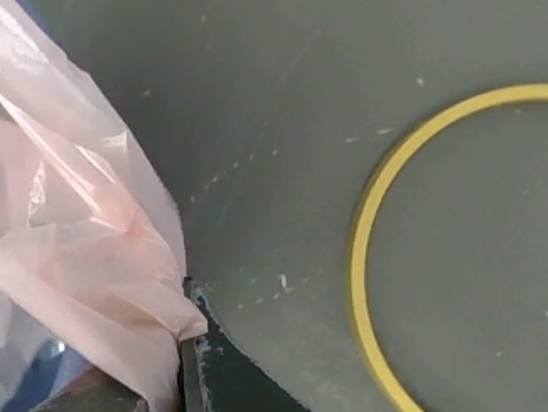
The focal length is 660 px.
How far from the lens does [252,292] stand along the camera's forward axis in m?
0.45

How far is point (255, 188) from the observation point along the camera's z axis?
45.2 centimetres

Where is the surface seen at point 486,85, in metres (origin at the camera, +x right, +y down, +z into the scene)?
(0.142, -0.081, 0.463)

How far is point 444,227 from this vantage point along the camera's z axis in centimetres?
45.3

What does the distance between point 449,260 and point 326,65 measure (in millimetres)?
155

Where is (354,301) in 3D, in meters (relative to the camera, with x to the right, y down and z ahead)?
(0.051, 0.061, 0.430)

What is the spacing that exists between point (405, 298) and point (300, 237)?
0.259ft

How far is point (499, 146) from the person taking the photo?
45.9 cm

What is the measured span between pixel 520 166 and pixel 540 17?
0.10m

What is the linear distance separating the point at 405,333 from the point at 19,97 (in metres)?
0.39

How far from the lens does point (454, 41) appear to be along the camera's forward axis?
1.527 feet

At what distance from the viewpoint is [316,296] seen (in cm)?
44.7

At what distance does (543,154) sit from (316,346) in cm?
19.8

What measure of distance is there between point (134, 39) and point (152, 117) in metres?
0.06

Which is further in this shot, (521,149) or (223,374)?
(521,149)

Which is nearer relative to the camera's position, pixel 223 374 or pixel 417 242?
pixel 223 374

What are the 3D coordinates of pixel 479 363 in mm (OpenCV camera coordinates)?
(132, 103, 446)

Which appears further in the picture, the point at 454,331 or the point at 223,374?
the point at 454,331

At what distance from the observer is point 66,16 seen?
45.8cm

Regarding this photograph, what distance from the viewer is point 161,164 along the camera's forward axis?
45.2 centimetres

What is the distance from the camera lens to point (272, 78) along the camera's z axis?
1.506 feet
